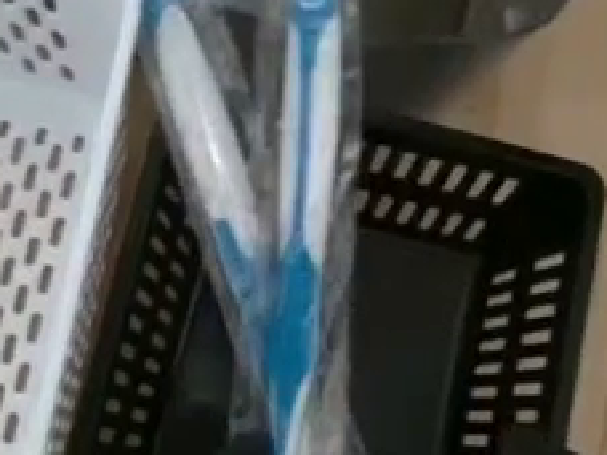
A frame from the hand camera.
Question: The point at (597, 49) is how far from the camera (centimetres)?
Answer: 28.8

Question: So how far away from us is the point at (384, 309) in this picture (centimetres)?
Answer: 25.6

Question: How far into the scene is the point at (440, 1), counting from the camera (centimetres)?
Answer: 28.3

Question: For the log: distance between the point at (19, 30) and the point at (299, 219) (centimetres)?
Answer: 9.5

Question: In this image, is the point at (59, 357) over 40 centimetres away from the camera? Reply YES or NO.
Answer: NO

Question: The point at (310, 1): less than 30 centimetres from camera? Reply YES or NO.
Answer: YES

